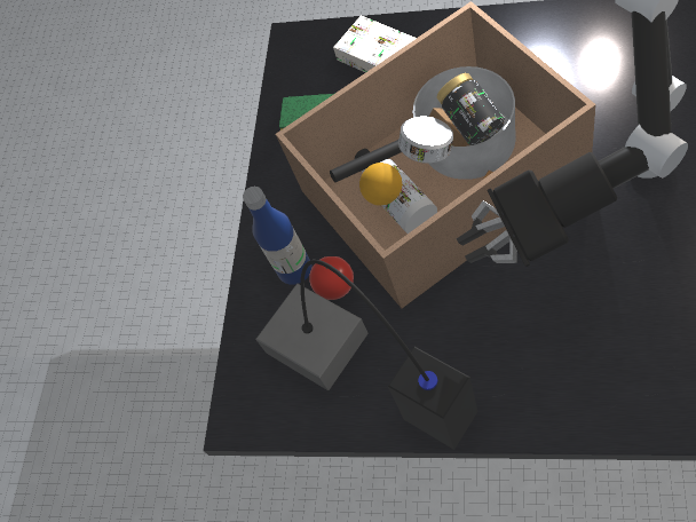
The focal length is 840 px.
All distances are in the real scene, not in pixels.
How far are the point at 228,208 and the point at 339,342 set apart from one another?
138.7cm

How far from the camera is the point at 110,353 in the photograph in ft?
7.956

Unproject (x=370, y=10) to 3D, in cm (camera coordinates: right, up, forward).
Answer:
(7.6, 85.3, 285.4)

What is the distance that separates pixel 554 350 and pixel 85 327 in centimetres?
163.5

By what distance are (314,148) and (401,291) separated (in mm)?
297

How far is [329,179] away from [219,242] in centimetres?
110.1

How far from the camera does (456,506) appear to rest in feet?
6.617

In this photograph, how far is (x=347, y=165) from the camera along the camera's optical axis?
1345 mm

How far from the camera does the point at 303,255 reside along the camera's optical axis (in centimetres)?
136.9

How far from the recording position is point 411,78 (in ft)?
4.697

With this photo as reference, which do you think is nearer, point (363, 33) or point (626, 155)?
point (626, 155)

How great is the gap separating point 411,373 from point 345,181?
467 mm

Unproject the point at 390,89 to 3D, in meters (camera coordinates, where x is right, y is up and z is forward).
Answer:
(0.073, 0.291, 1.421)

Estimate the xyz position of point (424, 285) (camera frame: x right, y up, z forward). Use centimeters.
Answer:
(12.1, -3.9, 133.2)

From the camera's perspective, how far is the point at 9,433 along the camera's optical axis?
237.0 cm

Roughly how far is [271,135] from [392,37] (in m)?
0.292

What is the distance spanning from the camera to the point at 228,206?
101.77 inches

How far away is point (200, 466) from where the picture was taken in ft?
7.233

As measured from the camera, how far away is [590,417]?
1197 millimetres
